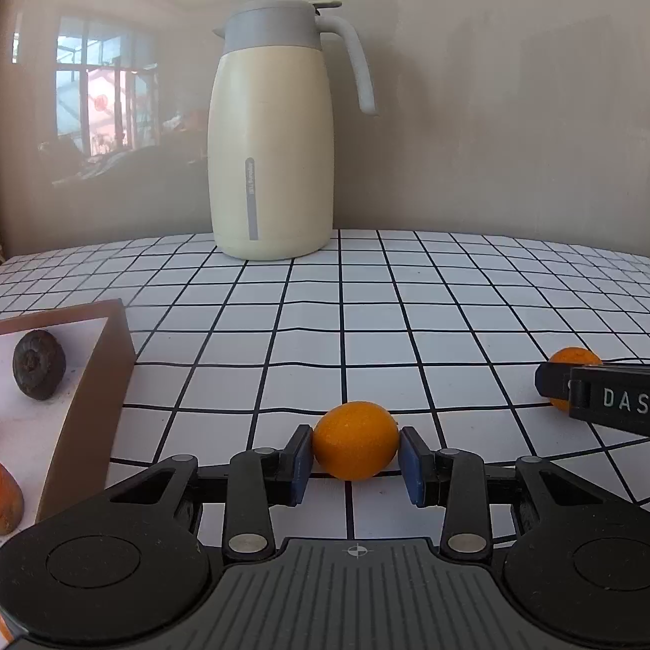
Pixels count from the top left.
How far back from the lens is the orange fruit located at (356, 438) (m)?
0.135
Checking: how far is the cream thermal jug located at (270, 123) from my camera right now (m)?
0.288
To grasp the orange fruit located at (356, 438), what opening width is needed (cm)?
3.3
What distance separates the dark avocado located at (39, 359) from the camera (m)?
0.168
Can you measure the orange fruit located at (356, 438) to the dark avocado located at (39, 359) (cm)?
19.9
